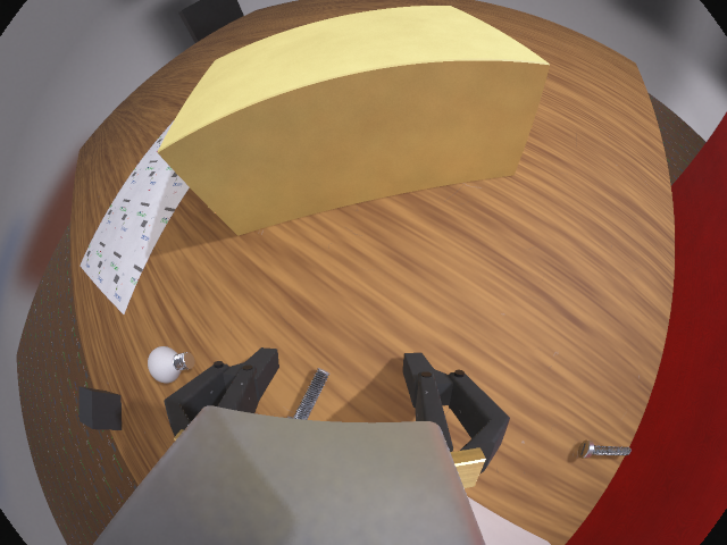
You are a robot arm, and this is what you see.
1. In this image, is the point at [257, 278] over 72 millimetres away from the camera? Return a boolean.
true
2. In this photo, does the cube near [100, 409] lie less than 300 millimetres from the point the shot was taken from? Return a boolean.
true
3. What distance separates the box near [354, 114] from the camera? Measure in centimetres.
Approximately 12.0 centimetres.
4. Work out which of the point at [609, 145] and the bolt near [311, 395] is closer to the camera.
Looks like the bolt near [311, 395].
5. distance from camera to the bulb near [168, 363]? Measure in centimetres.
14.0 centimetres.
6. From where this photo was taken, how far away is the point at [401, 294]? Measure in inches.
6.2 inches or so.
